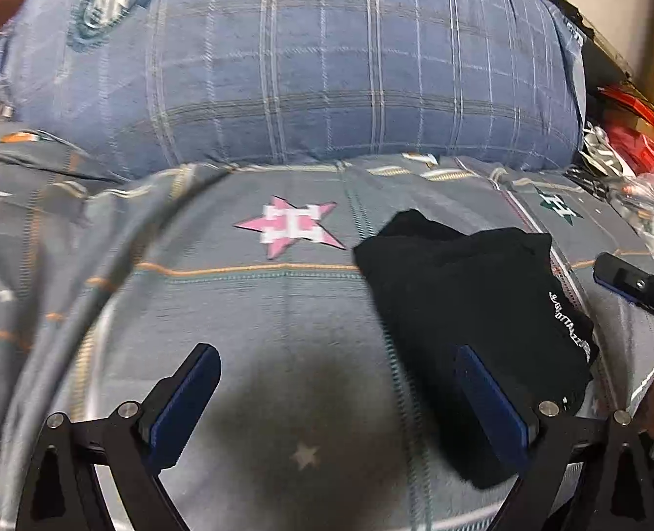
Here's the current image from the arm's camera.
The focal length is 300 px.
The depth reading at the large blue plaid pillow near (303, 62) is 34.0 cm.
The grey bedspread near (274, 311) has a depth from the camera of 21.9 cm.
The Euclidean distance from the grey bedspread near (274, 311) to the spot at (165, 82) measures 33.2 cm.
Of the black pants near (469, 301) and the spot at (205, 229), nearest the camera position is the black pants near (469, 301).
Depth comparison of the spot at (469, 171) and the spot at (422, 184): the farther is the spot at (469, 171).
